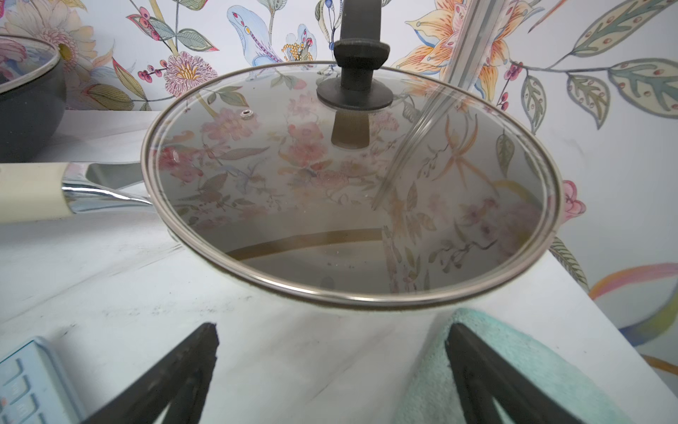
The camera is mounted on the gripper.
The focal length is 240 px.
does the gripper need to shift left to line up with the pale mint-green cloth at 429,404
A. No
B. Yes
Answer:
A
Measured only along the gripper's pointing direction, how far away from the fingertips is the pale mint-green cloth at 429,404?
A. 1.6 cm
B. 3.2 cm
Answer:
A
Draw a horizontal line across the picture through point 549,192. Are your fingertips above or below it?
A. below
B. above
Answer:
A
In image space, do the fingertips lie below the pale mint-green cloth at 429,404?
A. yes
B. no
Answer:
B
